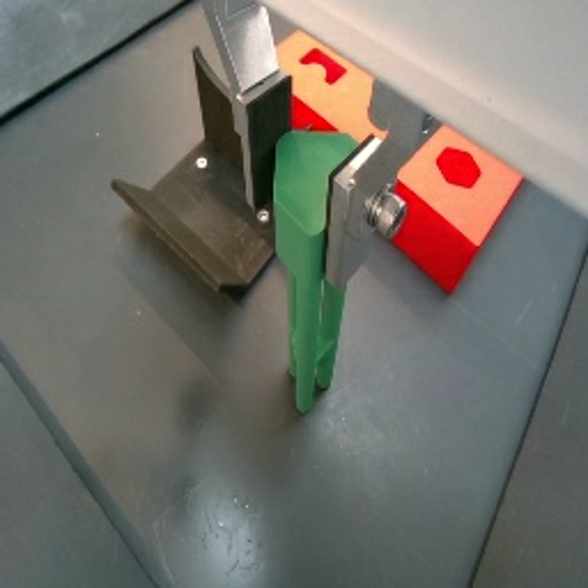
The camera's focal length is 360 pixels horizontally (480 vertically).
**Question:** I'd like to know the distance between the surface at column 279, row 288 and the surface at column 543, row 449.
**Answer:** 198 millimetres

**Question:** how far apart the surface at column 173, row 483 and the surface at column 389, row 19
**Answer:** 225 millimetres

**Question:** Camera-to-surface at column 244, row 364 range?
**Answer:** 263 millimetres

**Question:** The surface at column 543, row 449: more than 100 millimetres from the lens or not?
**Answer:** yes

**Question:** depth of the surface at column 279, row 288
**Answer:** 291 millimetres

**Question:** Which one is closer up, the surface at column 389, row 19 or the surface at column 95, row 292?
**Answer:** the surface at column 389, row 19

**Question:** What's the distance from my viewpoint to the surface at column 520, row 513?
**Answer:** 213 millimetres

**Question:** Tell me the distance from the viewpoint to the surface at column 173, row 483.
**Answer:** 229 millimetres

